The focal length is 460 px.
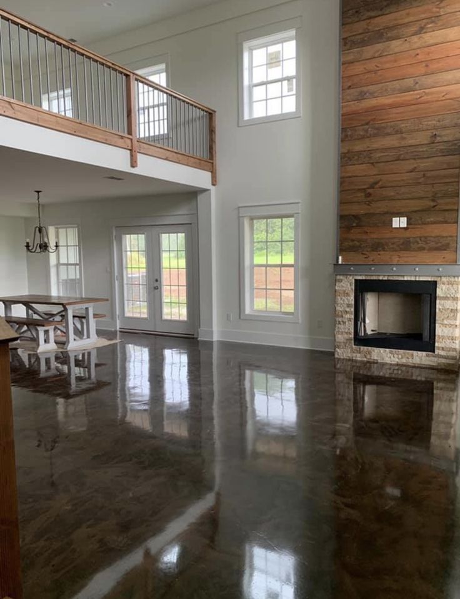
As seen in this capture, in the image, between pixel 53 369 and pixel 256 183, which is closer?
pixel 53 369

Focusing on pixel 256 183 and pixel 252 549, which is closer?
pixel 252 549

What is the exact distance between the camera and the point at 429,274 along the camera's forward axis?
5969 mm

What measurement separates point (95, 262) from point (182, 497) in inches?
295

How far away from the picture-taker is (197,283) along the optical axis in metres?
8.39

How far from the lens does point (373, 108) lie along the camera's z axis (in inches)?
247

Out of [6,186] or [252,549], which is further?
[6,186]

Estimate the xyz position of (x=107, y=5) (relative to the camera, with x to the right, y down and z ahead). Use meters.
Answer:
(-2.06, -4.93, 7.68)

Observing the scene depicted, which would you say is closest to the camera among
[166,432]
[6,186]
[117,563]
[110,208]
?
[117,563]

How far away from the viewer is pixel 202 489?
293cm

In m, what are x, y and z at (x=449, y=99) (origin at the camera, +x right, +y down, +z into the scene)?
(2.76, -2.53, 5.77)

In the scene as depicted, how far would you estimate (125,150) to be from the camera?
5879 millimetres

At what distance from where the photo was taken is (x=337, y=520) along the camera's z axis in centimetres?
255

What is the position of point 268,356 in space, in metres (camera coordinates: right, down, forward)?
(0.57, 0.85, 6.82)

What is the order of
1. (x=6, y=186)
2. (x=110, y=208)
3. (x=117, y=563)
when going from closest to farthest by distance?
1. (x=117, y=563)
2. (x=6, y=186)
3. (x=110, y=208)

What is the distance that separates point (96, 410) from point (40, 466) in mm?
1195

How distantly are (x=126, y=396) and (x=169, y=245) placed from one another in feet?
14.2

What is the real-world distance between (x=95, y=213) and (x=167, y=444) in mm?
6919

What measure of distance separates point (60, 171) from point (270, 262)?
3.52 m

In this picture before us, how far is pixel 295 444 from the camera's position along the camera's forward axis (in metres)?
3.63

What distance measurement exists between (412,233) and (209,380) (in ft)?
10.8

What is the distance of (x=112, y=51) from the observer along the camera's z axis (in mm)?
8875

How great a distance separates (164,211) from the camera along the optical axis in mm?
8594
